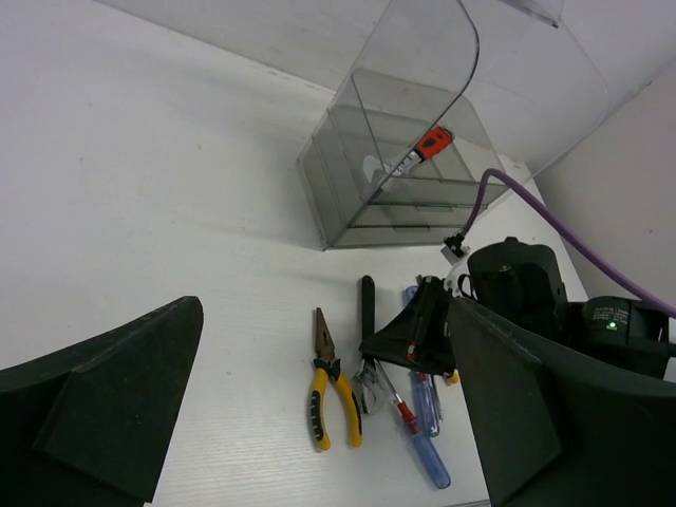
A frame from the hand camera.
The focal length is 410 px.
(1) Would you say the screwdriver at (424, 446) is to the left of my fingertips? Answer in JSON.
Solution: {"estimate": false}
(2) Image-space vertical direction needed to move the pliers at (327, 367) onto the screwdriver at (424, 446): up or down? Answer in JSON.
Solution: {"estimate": "down"}
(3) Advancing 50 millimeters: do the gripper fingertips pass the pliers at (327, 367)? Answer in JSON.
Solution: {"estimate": false}
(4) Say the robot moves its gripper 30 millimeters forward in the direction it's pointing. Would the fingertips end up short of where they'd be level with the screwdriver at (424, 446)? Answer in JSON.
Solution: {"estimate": true}
